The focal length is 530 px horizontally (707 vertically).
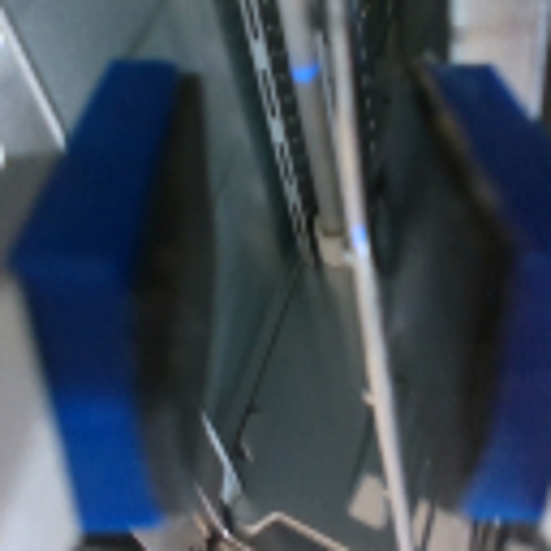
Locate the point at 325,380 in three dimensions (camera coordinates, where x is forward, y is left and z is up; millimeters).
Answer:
(194, -18, -29)

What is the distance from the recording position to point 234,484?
180 millimetres

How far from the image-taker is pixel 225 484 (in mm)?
176

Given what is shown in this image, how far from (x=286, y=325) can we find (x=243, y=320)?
0.90 inches

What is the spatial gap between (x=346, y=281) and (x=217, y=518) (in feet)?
0.271

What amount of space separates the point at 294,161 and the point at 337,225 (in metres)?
0.027

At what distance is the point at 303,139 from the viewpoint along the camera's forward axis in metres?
0.192

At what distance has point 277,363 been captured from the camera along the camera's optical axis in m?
0.201

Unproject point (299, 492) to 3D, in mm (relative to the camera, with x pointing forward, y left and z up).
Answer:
(179, -8, -55)

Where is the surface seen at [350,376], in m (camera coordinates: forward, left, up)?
(0.192, -0.027, -0.028)

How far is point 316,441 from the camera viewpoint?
18.5 centimetres

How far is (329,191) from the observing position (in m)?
0.201

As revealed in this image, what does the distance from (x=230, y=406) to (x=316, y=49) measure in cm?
9.6

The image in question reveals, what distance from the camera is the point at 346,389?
0.625 feet

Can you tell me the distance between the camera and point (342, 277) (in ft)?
0.696

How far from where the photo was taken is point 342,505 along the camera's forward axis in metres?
0.174

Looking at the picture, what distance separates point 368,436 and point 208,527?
58 mm
